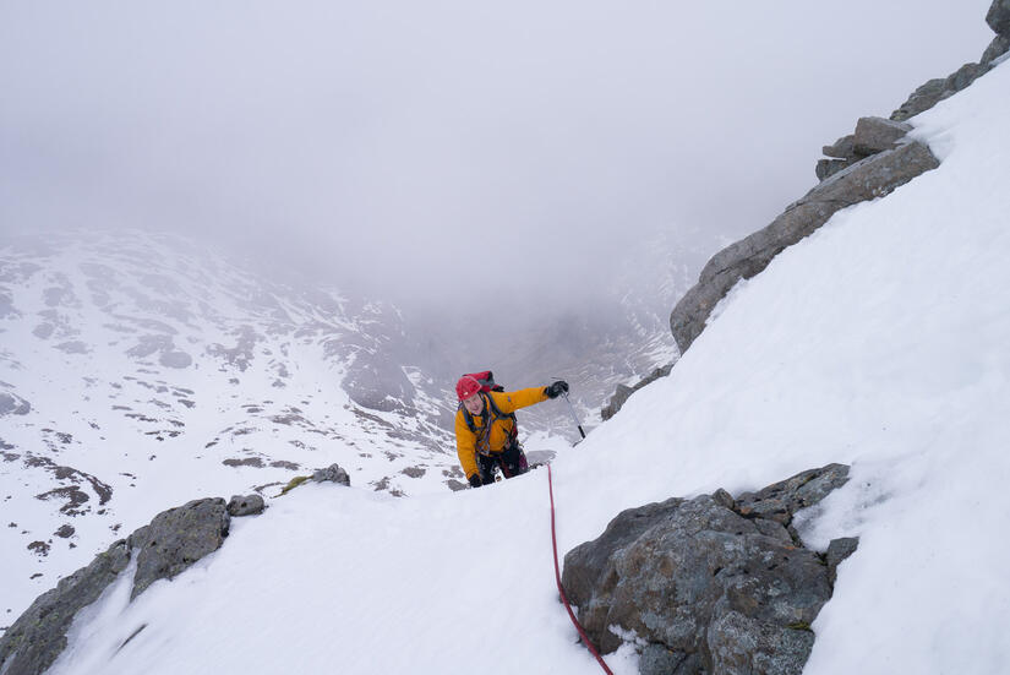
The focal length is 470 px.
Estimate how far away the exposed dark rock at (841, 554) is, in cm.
390.2
